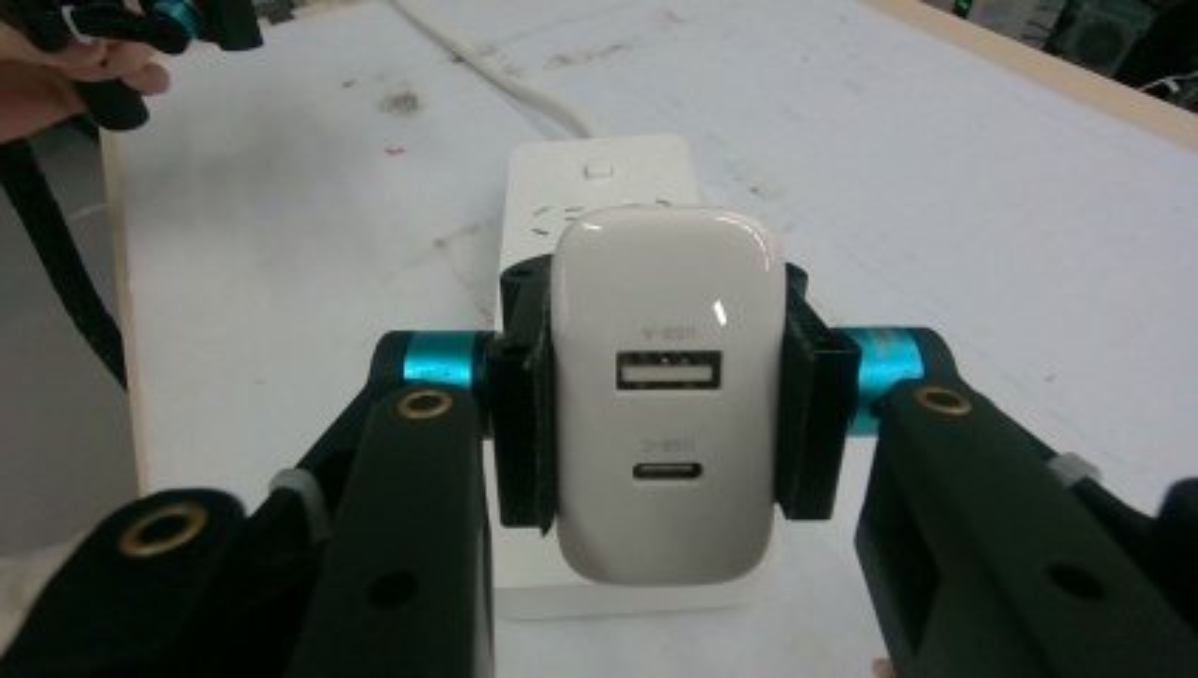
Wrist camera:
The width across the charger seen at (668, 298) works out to 3 centimeters.
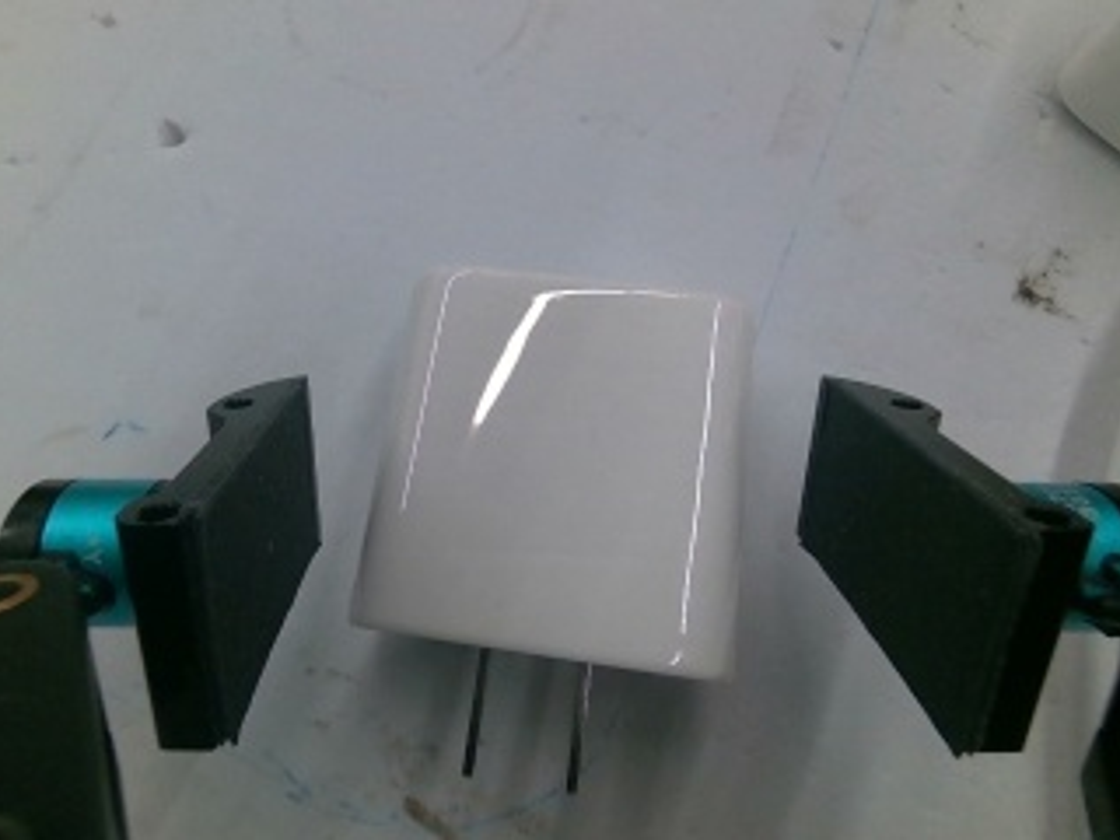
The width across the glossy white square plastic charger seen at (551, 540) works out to 4 centimeters.
